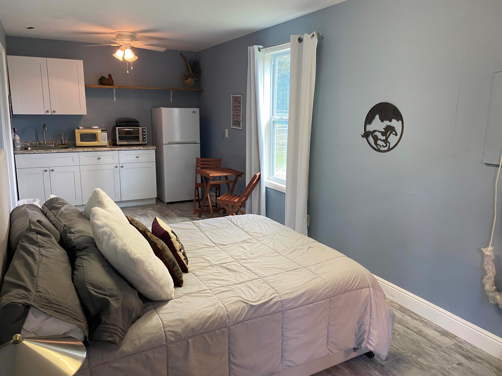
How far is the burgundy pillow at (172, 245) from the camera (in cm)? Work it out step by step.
Endpoints: (153, 220), (189, 266)
Physical size ~ 35.5 cm
Apparent size = sqrt((189 - 153)**2 + (266 - 220)**2) = 58 px
Focal length ~ 380 px
Distance from the camera = focal length * physical size / apparent size = 380 * 35.5 / 58 = 232.6 cm
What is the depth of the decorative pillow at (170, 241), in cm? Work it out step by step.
Endpoints: (153, 220), (189, 266)
Physical size ~ 35.5 cm
Apparent size = sqrt((189 - 153)**2 + (266 - 220)**2) = 58 px
Distance from the camera = focal length * physical size / apparent size = 380 * 35.5 / 58 = 232.6 cm
